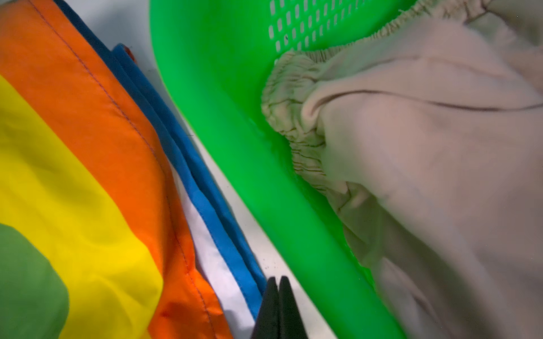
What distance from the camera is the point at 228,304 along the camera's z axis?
14.9 centimetres

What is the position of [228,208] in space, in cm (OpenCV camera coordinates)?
(-3.8, 2.5, 15.7)

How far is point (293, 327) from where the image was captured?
0.06 m

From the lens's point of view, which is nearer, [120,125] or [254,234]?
[120,125]

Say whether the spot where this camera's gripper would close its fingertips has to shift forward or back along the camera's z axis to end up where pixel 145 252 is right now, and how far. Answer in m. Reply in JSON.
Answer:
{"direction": "forward", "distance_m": 0.029}

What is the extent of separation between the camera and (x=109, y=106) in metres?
0.12

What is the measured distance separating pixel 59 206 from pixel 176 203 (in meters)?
0.06

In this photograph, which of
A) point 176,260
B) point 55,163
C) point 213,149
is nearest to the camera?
point 213,149

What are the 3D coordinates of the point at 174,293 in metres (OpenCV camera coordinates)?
(-0.077, 0.084, 0.146)

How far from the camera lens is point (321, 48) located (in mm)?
150

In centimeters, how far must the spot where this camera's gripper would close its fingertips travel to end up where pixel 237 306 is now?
7.6

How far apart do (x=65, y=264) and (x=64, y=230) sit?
2.1 centimetres

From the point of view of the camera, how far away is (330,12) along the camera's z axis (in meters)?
0.14

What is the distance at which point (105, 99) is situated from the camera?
11.5 centimetres

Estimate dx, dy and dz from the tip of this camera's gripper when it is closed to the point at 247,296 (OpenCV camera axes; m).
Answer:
(-0.021, 0.035, 0.051)

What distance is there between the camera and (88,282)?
0.12m

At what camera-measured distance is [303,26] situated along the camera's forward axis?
5.13 inches

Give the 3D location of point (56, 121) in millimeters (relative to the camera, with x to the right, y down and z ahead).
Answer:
(-121, -28, 106)

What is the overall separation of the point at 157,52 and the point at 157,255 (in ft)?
0.37

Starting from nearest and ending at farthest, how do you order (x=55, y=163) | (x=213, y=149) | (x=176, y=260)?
(x=213, y=149), (x=55, y=163), (x=176, y=260)

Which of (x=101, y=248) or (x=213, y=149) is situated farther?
(x=101, y=248)

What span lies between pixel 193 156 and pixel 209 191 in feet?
0.10

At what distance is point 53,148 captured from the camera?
0.349ft

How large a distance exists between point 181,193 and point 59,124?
78mm

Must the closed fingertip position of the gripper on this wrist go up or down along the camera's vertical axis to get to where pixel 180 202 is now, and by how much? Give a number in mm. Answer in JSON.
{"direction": "up", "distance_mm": 30}

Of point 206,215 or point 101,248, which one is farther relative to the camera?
point 206,215

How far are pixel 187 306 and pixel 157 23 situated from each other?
0.546ft
